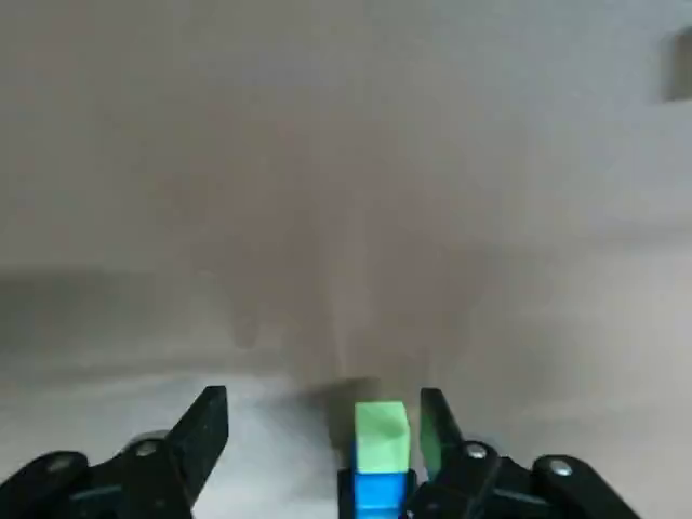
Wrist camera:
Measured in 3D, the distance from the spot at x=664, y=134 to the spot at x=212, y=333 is 178 millimeters.
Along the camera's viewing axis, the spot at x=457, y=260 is 156 millimeters out.
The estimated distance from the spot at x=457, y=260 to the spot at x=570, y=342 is 62 millimeters.
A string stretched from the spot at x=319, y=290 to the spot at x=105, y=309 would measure 80 millimeters.
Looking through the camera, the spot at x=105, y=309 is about 156 millimeters away.
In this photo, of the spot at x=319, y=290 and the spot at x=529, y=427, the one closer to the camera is the spot at x=319, y=290.
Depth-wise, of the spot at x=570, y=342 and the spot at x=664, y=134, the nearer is the spot at x=664, y=134.
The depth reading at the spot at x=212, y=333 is 161 millimeters.
